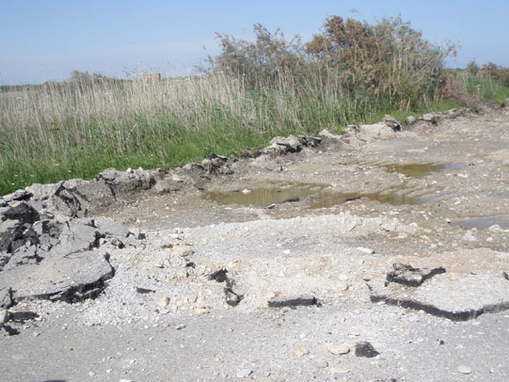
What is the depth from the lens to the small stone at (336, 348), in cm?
309.1
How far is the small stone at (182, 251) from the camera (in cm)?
469.1
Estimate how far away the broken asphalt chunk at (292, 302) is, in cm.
371.5
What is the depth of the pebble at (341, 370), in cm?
289.9
